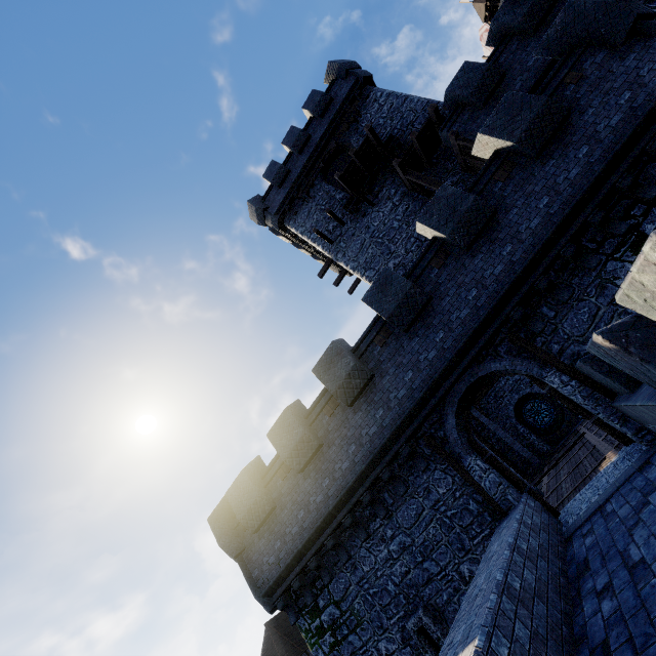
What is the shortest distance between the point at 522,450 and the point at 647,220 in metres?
17.4

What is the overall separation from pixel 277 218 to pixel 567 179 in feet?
54.1

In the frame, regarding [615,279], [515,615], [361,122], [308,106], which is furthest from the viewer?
[308,106]

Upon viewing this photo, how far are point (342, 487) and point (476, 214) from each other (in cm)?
920

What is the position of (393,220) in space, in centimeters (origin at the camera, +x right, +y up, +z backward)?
(342, 563, -1723)

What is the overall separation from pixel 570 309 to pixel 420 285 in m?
3.91

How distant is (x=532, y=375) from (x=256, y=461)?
33.5 feet

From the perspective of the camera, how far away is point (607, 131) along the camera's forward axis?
27.4 feet

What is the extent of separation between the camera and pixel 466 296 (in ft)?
31.1

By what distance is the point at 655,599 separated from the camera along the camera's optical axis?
3543 mm

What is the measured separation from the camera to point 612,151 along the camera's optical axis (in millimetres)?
8172

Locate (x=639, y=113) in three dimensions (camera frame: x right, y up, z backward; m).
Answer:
(7.63, 5.27, -8.05)

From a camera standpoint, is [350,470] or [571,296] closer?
[571,296]

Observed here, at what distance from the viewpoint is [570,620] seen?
453cm

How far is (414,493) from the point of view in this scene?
968cm

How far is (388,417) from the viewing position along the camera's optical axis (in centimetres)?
1006

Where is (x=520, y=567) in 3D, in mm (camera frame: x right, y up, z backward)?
(2921, -3637, -4984)

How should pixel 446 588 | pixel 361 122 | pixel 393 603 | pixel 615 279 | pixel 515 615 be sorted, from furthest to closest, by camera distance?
pixel 361 122 > pixel 393 603 > pixel 446 588 > pixel 615 279 > pixel 515 615

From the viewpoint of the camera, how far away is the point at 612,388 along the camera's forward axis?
7055mm

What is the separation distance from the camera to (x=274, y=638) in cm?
4212

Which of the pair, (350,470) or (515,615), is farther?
(350,470)

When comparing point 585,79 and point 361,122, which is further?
point 361,122

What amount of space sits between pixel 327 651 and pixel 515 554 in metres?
8.65
